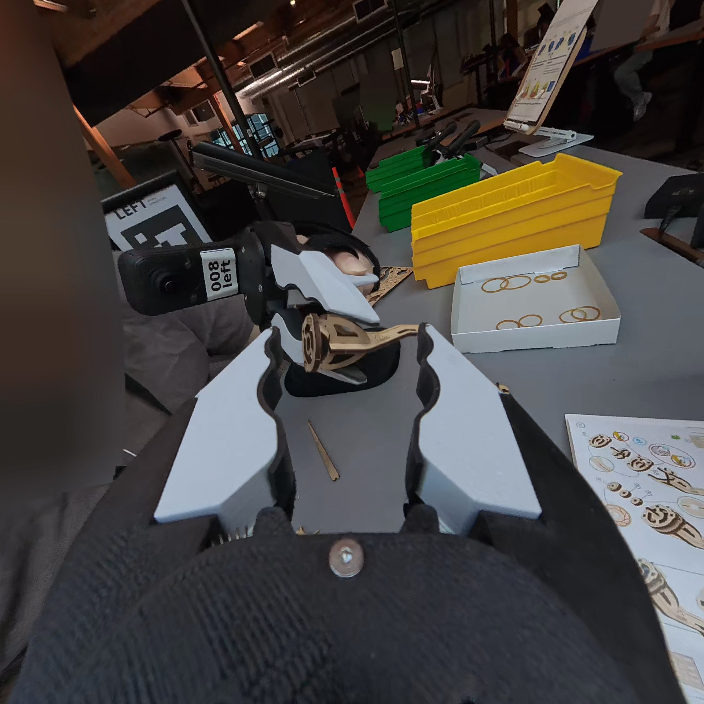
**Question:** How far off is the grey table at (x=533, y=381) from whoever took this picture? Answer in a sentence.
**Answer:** Its depth is about 0.322 meters.

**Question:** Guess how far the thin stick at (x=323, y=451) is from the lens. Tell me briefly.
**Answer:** About 0.345 meters.

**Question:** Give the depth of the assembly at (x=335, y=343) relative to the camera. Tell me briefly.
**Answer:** 0.152 meters.

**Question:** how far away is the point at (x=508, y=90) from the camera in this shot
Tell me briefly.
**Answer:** Looks like 4.257 meters.

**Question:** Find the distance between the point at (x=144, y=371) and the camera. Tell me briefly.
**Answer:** Around 0.335 meters.

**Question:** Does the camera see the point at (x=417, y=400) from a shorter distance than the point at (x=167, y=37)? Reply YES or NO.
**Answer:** YES

